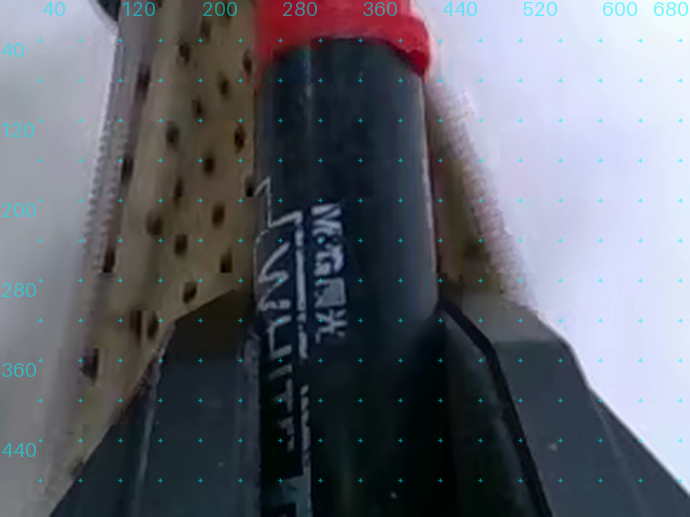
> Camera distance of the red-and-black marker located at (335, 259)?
The red-and-black marker located at (335, 259) is at a depth of 8.9 centimetres.
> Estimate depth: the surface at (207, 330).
The camera's distance to the surface at (207, 330) comes out to 8.8 centimetres.
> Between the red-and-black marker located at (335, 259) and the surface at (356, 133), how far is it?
The actual distance between the surface at (356, 133) and the red-and-black marker located at (335, 259) is close to 1.5 centimetres.
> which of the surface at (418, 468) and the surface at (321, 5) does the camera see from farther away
For the surface at (418, 468) versus the surface at (321, 5), the deeper object is the surface at (321, 5).
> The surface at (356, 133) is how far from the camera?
Seen from the camera, the surface at (356, 133) lies at a depth of 9.7 centimetres.
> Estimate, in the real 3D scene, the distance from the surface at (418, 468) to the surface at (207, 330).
Between the surface at (418, 468) and the surface at (207, 330), the distance is 2.4 centimetres.
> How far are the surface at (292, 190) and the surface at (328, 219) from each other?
From the surface at (292, 190) to the surface at (328, 219) it is 0.6 centimetres.
